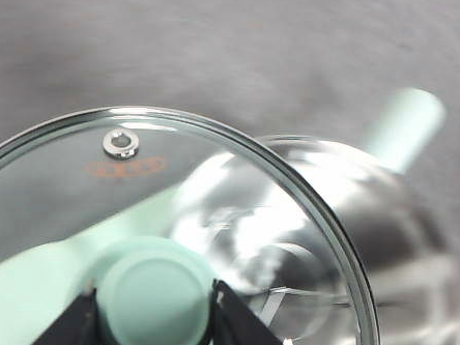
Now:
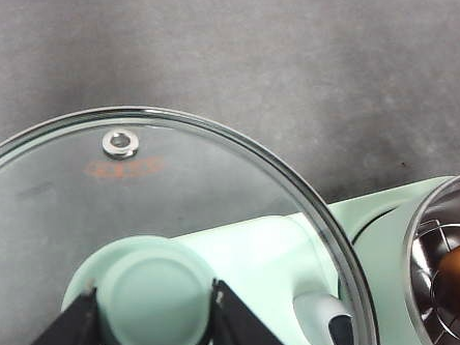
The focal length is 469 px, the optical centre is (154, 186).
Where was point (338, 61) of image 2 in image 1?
[139, 41]
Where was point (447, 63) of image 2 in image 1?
[257, 21]
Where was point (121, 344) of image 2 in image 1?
moved
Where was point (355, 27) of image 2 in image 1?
[154, 0]
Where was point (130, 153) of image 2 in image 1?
moved
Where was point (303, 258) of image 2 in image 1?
hidden
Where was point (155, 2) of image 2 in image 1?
out of view
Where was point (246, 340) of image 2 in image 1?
on the gripper
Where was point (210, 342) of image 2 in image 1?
on the gripper
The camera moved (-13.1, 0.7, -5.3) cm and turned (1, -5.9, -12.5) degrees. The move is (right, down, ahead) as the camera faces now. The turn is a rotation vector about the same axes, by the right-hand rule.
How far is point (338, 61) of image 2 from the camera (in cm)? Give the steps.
Same point in image 1: (139, 41)
Lens distortion: small
Without the rotation = (139, 41) rotated by (-1, 5.9, 12.5) degrees = (218, 55)
Disparity in x = 218 - 338 = -120 px
Pixels from centre = 218 - 154 = 64 px
Depth = (focal length * move right - pixels from centre * move ahead) / disparity = (469 * (-13.1) - 64 * (-5.3)) / (-120) = (-6143.9 - (-339.2)) / (-120) = -5804.7 / (-120) = 48.4 cm
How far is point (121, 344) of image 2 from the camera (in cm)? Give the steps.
Same point in image 1: it moved, so can't triangulate
Depth by eye: about 10.9 cm
